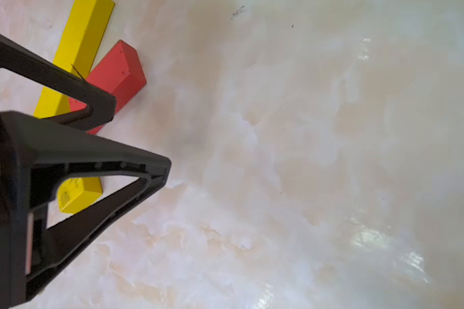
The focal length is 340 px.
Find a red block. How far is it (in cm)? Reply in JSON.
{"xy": [117, 76], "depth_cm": 22.1}
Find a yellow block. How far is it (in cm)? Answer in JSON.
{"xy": [93, 6], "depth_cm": 25.0}
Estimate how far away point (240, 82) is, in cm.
18.4
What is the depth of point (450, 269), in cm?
12.2
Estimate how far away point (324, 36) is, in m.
0.161
